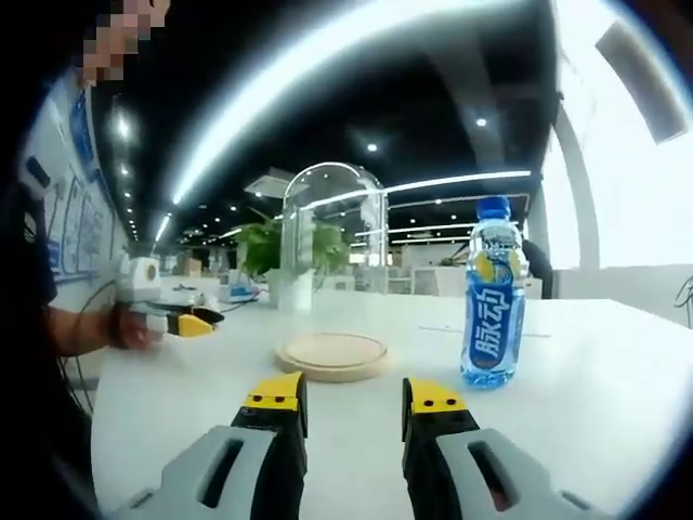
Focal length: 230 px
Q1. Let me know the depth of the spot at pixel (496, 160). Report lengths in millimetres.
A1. 2821 millimetres.

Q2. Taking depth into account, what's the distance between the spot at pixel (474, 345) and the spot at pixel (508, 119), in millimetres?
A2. 3138 millimetres.

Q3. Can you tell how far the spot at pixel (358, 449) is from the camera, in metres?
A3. 0.125 metres.

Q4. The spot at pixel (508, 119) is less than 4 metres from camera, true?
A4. Yes.

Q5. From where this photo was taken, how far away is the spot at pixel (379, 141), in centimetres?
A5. 280.6 centimetres.

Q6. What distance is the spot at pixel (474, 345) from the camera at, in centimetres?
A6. 20.7 centimetres.

